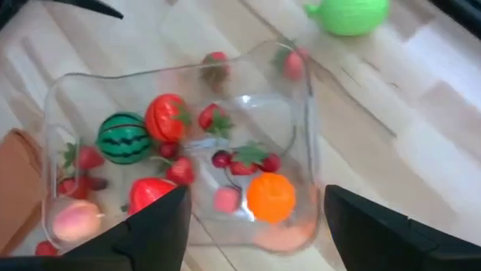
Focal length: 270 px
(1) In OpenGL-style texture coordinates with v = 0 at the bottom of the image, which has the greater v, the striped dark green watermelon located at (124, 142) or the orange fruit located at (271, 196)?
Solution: the striped dark green watermelon
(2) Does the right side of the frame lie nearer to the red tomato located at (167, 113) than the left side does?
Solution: no
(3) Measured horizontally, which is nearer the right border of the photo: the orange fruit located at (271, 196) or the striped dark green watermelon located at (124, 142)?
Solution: the orange fruit
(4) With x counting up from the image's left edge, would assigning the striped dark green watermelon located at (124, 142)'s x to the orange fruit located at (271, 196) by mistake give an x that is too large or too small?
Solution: too small
